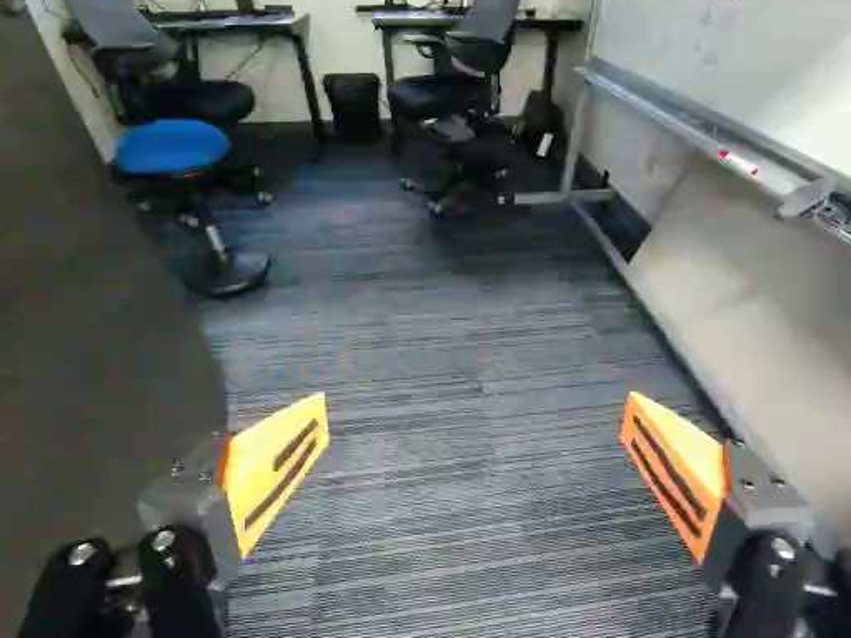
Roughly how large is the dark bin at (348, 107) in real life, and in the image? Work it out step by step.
Actual span ~ 30.0 cm
Edge pixels: (332, 107), (377, 107)
Span in the image = 377 - 332 = 45 px
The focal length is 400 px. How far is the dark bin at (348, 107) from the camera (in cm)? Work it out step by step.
Depth = focal length * actual span / span in the image = 400 * 30.0 / 45 = 266.7 cm
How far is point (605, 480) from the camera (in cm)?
102.8
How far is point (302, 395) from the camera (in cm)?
121.3
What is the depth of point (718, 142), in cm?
97.0
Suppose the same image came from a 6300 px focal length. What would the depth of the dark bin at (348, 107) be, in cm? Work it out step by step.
Depth = focal length * actual span / span in the image = 6300 * 30.0 / 45 = 4200.0 cm
